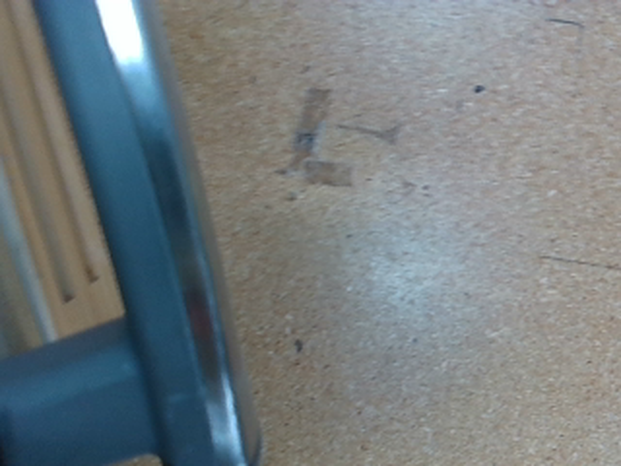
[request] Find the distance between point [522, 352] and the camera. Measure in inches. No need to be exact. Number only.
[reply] 12
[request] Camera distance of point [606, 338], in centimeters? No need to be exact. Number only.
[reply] 30
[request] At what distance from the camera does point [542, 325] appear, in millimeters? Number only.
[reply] 296
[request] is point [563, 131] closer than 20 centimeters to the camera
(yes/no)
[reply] No.
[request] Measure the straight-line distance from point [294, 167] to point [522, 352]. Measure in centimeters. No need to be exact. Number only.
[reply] 15
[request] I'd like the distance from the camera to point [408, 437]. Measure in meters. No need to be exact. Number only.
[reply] 0.31
